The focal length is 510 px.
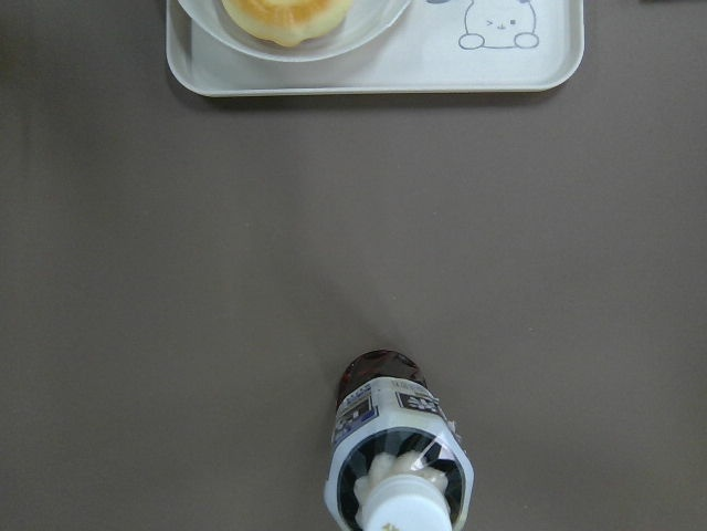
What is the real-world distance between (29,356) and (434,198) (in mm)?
329

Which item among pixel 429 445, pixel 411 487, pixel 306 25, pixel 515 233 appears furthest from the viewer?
pixel 515 233

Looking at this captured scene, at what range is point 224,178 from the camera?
1.269 feet

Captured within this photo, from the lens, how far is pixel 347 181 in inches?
15.16

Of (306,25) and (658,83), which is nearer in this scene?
(306,25)

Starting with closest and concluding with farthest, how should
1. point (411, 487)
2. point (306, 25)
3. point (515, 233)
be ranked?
point (411, 487) < point (306, 25) < point (515, 233)

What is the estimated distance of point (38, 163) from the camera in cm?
39.0

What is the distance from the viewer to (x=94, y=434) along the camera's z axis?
38.4cm

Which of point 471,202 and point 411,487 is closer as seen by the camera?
point 411,487

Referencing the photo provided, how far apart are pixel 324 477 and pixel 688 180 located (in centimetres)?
35.1

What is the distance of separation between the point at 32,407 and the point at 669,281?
487mm

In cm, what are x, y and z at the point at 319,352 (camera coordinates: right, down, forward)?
(-2.6, 6.6, 38.2)

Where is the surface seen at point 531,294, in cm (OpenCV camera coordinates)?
(13.2, 2.3, 38.1)

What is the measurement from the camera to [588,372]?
37.8cm

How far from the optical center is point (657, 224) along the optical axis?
0.380 m

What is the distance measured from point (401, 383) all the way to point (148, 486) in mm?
243

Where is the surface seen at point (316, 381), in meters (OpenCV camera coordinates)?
(-0.029, 0.088, 0.382)

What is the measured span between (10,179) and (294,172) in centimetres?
21.8

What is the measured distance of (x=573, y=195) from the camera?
382 millimetres

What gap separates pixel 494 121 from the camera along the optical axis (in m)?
0.384

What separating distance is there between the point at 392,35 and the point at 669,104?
21.4cm

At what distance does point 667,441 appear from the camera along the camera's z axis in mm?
376

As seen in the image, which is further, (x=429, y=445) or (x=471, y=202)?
(x=471, y=202)
